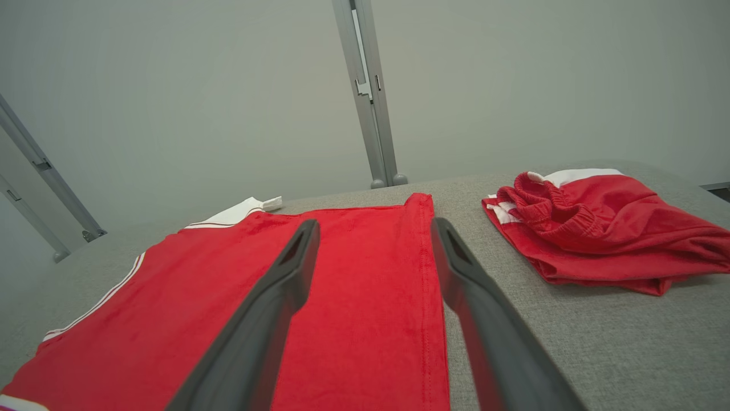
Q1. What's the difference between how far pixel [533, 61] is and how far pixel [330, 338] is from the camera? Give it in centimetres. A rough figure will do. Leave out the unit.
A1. 35

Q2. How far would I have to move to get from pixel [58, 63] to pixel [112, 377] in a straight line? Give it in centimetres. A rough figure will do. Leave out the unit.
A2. 80

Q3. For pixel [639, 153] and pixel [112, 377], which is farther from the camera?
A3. pixel [639, 153]

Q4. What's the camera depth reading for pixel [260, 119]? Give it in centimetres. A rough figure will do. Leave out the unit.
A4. 67

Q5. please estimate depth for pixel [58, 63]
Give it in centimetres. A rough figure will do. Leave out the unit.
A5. 62

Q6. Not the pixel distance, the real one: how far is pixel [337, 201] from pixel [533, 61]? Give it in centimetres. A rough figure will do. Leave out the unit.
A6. 51

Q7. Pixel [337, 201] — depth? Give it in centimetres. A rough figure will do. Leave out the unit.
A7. 44

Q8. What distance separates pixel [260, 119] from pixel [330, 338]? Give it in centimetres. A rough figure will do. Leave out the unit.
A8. 59

